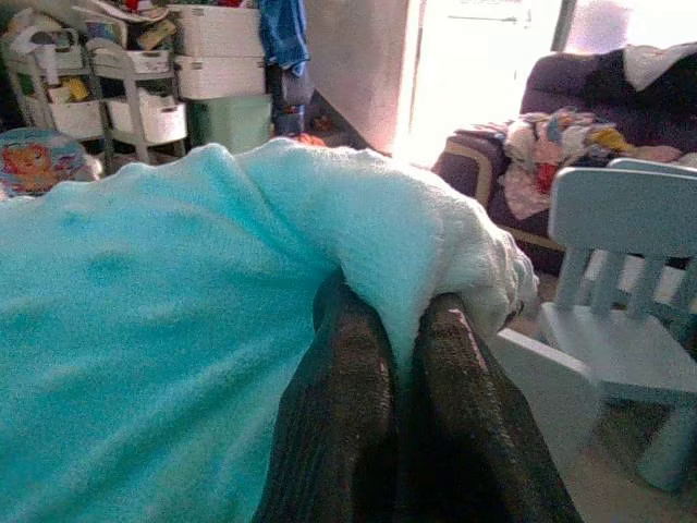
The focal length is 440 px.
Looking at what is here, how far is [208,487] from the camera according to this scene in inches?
3.29

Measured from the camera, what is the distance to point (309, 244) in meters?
0.103

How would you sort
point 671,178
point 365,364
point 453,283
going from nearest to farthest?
point 365,364 < point 453,283 < point 671,178

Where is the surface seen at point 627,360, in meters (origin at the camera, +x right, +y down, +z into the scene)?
(0.608, 0.230, 0.969)

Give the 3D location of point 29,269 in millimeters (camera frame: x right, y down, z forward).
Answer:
(-75, 3, 103)

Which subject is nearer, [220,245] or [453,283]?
[453,283]

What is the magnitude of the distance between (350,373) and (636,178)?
1141mm

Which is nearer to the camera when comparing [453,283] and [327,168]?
[453,283]

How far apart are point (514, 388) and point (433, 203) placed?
3.5 cm

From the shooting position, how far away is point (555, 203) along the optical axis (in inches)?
40.45

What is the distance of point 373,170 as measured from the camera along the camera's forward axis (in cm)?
9.5

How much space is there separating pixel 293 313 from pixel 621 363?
1.064 meters

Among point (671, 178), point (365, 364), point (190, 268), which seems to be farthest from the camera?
point (671, 178)

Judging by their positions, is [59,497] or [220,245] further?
[220,245]

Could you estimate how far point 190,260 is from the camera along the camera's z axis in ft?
0.344

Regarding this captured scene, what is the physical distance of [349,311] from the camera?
0.072 m

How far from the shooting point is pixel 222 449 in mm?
88

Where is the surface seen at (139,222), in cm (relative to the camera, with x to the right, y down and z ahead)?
(-5.3, -0.8, 11.2)

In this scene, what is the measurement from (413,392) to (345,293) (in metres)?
0.021

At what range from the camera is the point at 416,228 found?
7.7 centimetres

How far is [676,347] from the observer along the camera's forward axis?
101.5 cm

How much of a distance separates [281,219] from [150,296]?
1.37 inches

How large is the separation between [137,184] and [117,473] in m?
0.076
